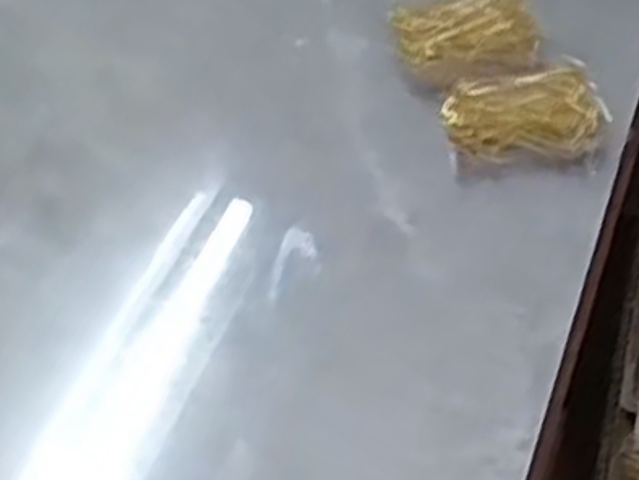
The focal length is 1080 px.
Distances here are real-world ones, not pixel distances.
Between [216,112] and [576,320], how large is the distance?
0.696 feet

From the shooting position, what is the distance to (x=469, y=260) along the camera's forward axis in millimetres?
497

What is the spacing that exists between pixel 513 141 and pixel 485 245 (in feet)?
0.187

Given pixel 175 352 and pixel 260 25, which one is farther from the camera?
pixel 260 25

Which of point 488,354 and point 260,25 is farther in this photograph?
point 260,25

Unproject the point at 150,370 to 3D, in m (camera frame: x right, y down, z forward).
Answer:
(-0.071, 0.055, 0.452)

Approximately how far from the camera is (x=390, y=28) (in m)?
0.582

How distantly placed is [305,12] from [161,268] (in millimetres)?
202

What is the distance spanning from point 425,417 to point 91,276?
167mm

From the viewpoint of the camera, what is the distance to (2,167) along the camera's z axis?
550mm

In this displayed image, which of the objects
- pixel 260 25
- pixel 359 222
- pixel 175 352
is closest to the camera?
pixel 175 352

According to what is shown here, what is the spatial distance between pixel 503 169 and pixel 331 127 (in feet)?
0.299

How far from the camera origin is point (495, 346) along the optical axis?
0.464 m

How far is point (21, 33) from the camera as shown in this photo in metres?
0.629

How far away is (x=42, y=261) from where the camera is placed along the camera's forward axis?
50.5cm

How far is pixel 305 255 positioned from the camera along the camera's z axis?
0.503m

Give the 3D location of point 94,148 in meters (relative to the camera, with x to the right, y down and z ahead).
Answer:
(-0.115, -0.047, 0.557)

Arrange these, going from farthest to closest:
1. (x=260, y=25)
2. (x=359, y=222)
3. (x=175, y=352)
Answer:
(x=260, y=25) > (x=359, y=222) > (x=175, y=352)

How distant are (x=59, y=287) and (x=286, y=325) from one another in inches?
4.19

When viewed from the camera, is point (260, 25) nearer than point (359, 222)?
No

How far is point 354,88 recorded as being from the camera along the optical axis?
0.565 m

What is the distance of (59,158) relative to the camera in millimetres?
553

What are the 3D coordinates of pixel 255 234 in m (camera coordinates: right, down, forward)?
(-0.030, -0.002, 0.507)
